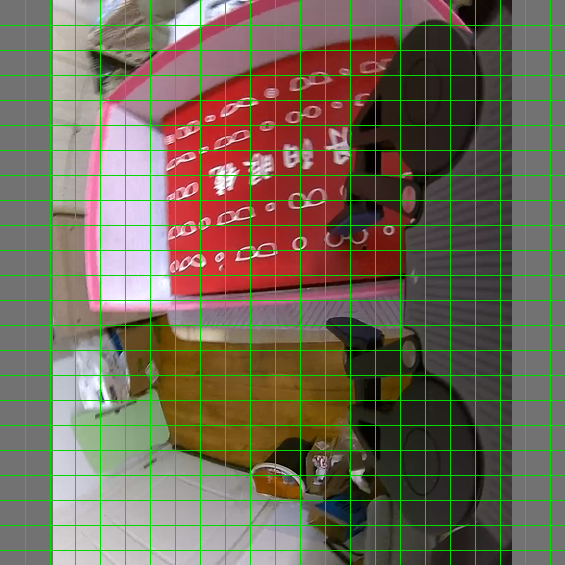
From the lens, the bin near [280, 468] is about 0.746 m away.
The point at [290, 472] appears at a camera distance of 0.732 m.
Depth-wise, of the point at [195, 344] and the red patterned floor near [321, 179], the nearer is the red patterned floor near [321, 179].
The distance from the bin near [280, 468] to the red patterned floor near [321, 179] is 0.951 m.
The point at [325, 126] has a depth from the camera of 0.170 m.
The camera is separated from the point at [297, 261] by 0.182 m.
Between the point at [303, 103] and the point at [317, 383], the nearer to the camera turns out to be the point at [303, 103].
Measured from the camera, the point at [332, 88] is 0.163 m away.
